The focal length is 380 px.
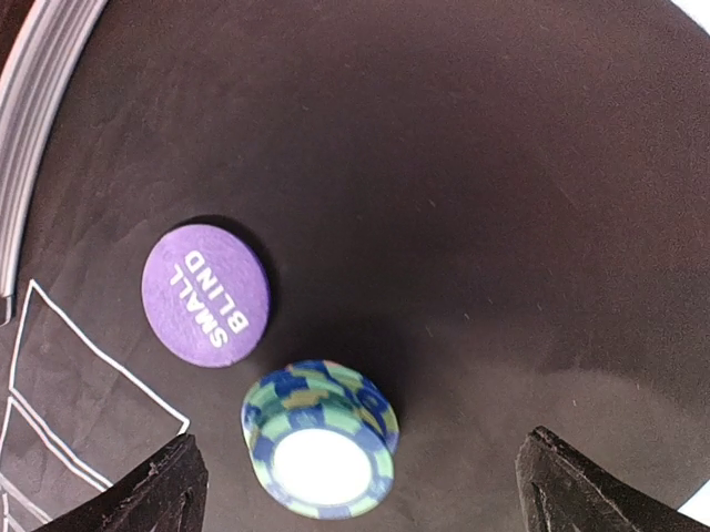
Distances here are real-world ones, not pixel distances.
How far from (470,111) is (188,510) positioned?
0.463 ft

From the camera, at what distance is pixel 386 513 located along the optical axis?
0.124 m

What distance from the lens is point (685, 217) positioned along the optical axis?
102mm

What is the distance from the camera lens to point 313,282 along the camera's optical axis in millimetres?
114

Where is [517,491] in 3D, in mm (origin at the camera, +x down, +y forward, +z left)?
(88, 120, -62)

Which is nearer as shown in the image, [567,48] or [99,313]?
[567,48]

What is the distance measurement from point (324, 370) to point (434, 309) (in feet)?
0.124

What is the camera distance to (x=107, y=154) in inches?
4.42

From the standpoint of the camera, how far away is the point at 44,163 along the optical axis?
0.114 metres

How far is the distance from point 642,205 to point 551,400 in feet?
0.246

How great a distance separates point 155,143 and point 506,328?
130 millimetres

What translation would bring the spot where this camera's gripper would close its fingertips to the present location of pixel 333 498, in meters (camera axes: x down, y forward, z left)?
(0.015, 0.001, 0.008)

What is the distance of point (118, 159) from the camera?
0.112 meters

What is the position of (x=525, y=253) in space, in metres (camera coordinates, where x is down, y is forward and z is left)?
(-0.003, 0.108, -0.052)

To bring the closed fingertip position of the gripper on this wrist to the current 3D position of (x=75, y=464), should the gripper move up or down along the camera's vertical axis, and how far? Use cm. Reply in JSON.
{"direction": "down", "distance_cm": 4.8}

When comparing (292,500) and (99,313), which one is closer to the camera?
(292,500)

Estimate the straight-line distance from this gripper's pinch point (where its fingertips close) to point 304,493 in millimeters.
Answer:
22

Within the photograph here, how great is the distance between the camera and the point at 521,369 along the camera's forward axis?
0.371 feet

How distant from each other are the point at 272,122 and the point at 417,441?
0.114 metres

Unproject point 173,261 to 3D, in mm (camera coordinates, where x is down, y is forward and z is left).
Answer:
(-1, 113, 59)

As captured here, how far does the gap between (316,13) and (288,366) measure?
11.4cm

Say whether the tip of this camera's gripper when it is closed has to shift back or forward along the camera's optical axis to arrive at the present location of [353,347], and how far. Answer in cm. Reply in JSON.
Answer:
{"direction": "forward", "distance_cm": 2.2}

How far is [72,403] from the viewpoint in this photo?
12.8cm

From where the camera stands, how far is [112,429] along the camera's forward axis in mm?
128

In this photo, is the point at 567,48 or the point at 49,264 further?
the point at 49,264
